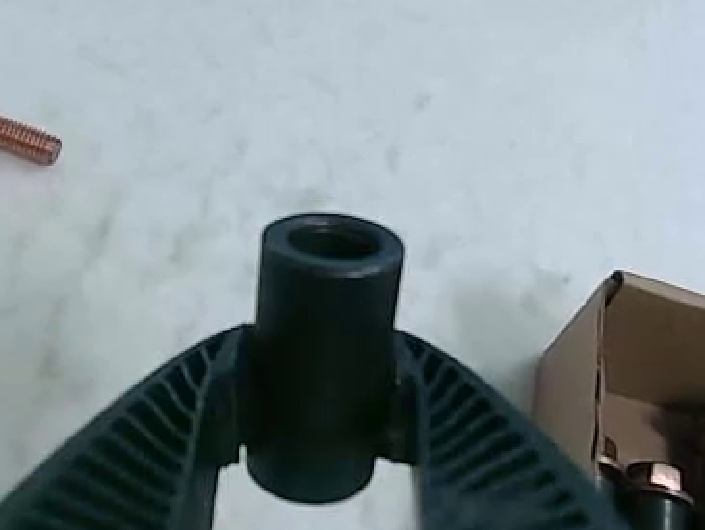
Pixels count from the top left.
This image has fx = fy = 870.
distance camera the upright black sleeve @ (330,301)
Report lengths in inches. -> 4.8 in.
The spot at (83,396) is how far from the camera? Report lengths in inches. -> 9.1 in.
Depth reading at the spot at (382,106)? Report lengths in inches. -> 12.2 in.
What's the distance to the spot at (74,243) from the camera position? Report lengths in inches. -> 10.0 in.
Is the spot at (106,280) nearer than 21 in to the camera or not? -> Yep.
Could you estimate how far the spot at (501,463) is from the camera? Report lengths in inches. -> 4.0 in.
